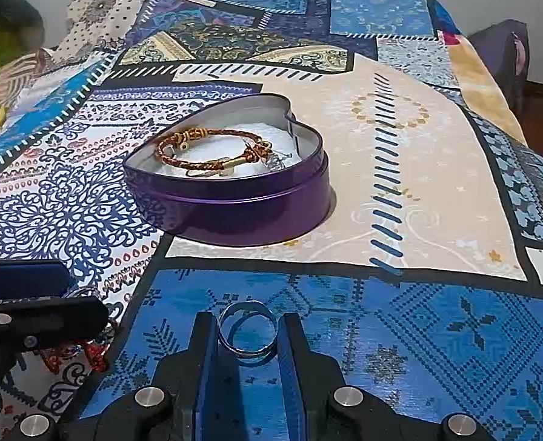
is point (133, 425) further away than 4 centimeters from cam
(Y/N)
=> Y.
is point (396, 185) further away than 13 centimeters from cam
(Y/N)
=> Y.
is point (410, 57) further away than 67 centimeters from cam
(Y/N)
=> N.
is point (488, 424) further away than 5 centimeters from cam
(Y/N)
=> Y.
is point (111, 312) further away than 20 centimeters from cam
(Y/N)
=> N.
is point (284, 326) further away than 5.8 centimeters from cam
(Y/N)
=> Y.
